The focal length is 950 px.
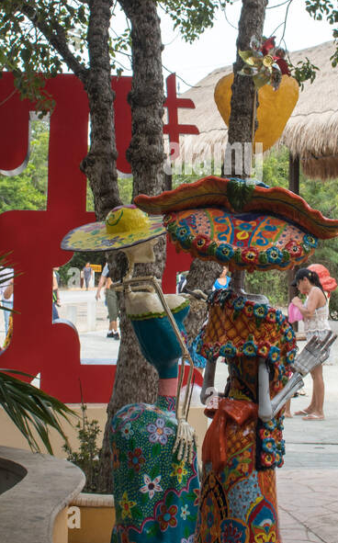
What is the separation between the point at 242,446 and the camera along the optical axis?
8.62 feet

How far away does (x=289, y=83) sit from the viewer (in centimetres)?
542

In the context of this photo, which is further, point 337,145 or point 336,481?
point 337,145

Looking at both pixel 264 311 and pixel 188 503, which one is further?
pixel 188 503

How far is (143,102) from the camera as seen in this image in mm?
4906

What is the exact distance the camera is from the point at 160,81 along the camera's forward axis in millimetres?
4909

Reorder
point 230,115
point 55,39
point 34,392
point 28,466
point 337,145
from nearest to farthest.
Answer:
point 34,392, point 28,466, point 230,115, point 55,39, point 337,145

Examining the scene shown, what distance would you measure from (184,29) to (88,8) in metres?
1.60

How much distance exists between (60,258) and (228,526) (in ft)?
13.7

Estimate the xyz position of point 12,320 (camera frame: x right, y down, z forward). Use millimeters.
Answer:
(-1056, 323, 6507)

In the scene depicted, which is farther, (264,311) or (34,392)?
(34,392)

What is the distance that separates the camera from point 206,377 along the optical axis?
2.78 m

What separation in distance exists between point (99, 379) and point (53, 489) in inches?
127

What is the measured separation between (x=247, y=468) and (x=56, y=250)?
14.0 ft

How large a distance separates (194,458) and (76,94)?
149 inches

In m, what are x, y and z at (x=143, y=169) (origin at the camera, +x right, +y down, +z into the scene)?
(-0.13, -0.53, 4.87)

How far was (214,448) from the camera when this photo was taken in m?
2.61

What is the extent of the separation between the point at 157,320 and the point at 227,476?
108 cm

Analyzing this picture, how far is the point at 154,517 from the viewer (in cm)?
368

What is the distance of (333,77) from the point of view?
16.1 metres

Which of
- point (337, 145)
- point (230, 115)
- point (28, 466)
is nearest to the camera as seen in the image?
point (28, 466)

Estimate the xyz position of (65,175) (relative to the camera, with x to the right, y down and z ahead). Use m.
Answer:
(-0.74, -0.70, 6.81)

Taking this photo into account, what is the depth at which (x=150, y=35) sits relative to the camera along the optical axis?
15.9 feet
